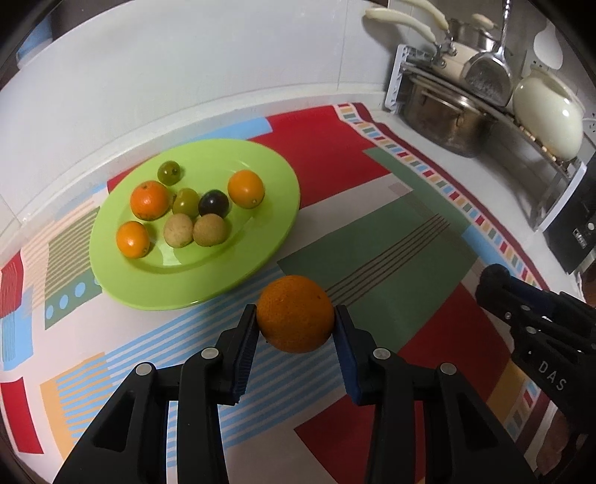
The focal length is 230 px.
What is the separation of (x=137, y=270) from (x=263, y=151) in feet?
0.574

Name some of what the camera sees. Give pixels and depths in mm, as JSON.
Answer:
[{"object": "green plate", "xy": [261, 238], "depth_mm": 171}, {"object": "counter", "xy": [417, 137], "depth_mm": 336}, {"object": "patterned cloth", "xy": [391, 260], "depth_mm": 182}]

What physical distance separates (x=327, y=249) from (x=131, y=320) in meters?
0.171

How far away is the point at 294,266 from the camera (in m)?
0.176

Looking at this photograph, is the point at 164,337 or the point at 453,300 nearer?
the point at 164,337

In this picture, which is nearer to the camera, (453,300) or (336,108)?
(453,300)

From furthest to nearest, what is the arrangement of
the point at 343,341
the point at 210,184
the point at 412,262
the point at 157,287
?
1. the point at 210,184
2. the point at 412,262
3. the point at 157,287
4. the point at 343,341

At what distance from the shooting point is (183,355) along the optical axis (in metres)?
0.131

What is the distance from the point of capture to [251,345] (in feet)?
0.304

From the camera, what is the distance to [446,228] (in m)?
0.209

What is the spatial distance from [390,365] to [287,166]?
19.7 cm

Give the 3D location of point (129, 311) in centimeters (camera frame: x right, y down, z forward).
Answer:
(-13.3, 4.7, 14.4)

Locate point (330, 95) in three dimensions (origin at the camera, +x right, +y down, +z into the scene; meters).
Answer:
(0.058, -0.266, 0.317)

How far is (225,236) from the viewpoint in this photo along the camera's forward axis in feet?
0.577

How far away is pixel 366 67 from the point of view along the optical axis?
1.023 ft

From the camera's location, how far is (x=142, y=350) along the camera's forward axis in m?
0.129

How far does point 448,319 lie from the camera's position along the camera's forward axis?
15.2 centimetres

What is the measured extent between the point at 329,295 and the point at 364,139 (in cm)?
25.3
